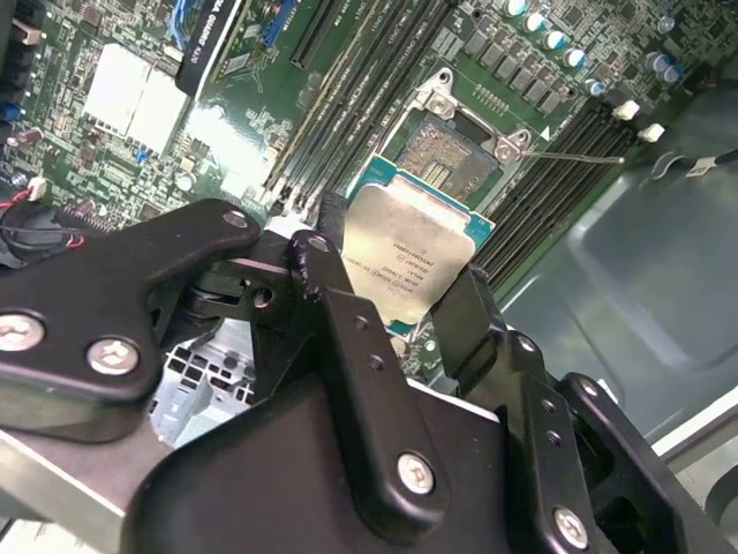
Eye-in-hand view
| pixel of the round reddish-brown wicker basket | not in view |
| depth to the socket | 258 millimetres |
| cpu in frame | yes |
